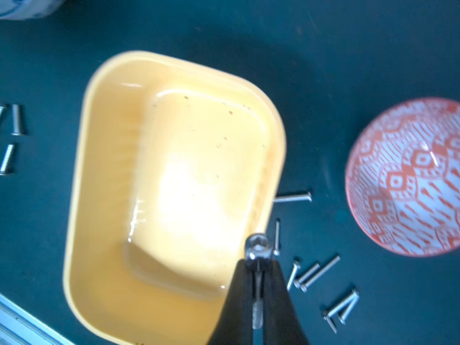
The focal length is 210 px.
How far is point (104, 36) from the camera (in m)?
0.228
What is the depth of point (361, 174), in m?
0.198
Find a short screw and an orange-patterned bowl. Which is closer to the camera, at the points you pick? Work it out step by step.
Short screw: at (295, 263), depth: about 23.8 cm
Orange-patterned bowl: at (425, 168), depth: about 19.3 cm
Compare the depths: 19.3 < 23.8
Closer: orange-patterned bowl
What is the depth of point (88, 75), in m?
0.235
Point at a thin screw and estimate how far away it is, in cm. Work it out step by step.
Pixel: (324, 269)
Edge pixels: (301, 290), (339, 255)
Apparent span = sqrt((339 - 301)^2 + (290 - 255)^2) = 52 px
Actual span: about 5.8 cm
Distance = focal length * actual span / apparent span = 210 * 5.8 / 52 = 23.4 cm
